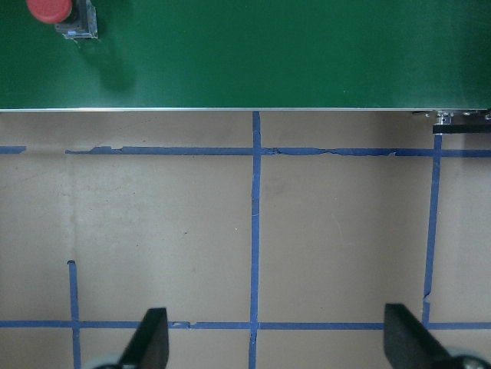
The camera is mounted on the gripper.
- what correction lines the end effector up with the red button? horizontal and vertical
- Left 7.6 inches, then up 7.7 inches.
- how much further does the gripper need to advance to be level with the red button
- 7.2 inches.
